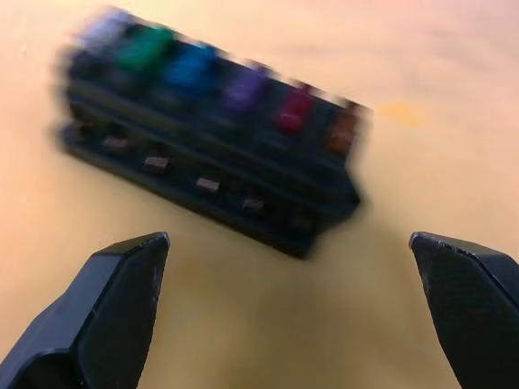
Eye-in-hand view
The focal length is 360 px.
The z-distance from the camera to the fuse box at <208, 171> is 12 cm.
The physical length of the fuse box at <208, 171> comes to roughly 10 cm.
For the fuse box at <208, 171>, the width is 5 cm.
